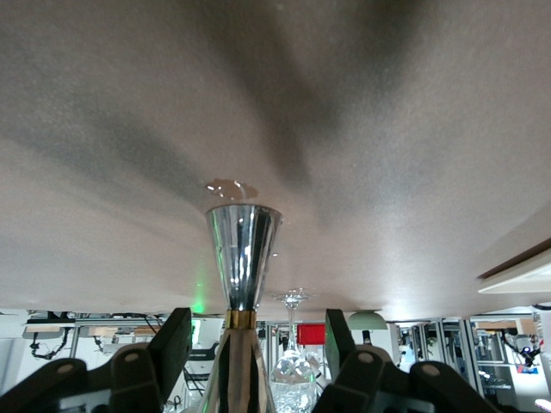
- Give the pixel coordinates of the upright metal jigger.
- column 243, row 253
